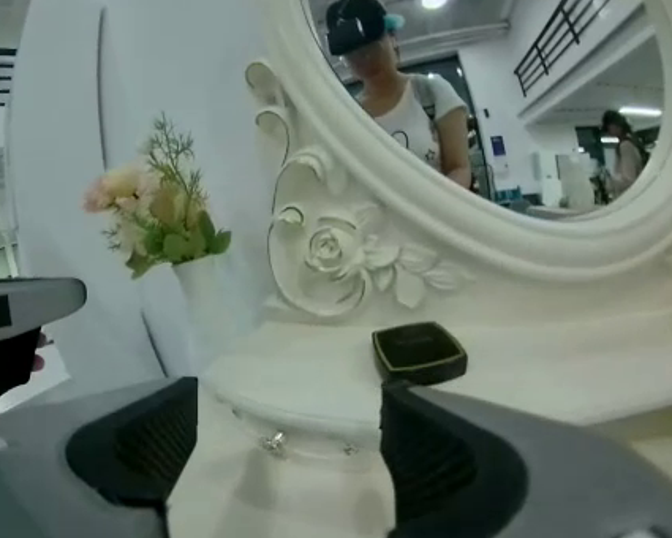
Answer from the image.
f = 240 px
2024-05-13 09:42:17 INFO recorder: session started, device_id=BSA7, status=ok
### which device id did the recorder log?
BSA7

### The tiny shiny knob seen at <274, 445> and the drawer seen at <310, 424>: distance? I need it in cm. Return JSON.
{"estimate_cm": 8}

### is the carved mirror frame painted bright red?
No, the frame is white

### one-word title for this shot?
Vanity

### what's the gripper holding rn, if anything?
Nothing, the jaws are open

